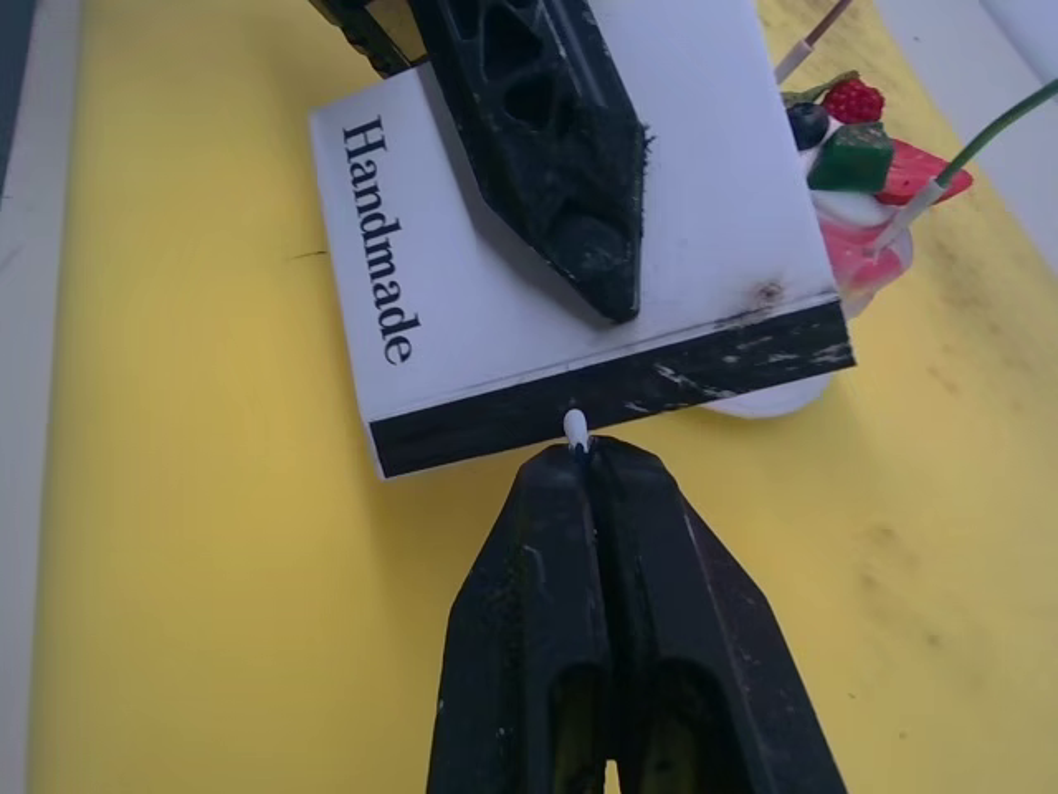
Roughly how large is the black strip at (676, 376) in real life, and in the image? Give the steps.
Actual size ≈ 8.2 cm
Edges: (378, 456), (847, 332)
Size in pixels = √((847 − 378)² + (456 − 332)²) = 485 px
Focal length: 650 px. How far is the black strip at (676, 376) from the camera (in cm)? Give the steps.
Depth = focal length × actual size / size in pixels = 650 × 8.2 / 485 = 11.0 cm
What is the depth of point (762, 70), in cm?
10.3
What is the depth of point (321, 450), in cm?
17.2
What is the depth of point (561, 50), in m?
0.10
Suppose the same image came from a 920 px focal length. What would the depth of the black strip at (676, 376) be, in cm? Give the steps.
Depth = focal length × actual size / size in pixels = 920 × 8.2 / 485 = 15.6 cm
